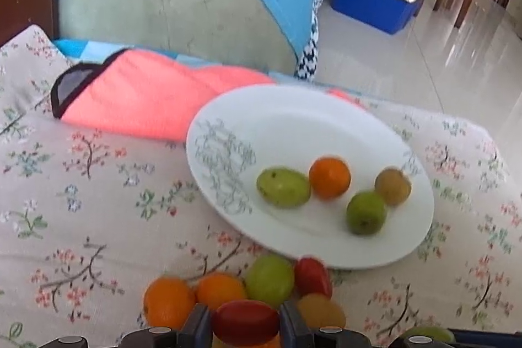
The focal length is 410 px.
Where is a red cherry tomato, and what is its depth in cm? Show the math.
Position in the image: (246, 322)
Edges: (245, 300), (245, 347)
Span in pixels = 347 - 300 = 47 px
True span: about 1.7 cm
Distance from the camera = focal length * true span / span in pixels = 410 * 1.7 / 47 = 14.8 cm
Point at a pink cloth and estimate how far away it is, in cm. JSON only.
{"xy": [139, 97], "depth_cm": 32.9}
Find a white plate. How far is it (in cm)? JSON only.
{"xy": [359, 142], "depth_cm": 36.3}
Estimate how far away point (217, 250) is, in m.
0.260
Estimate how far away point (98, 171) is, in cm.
29.2
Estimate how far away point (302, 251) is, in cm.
25.6
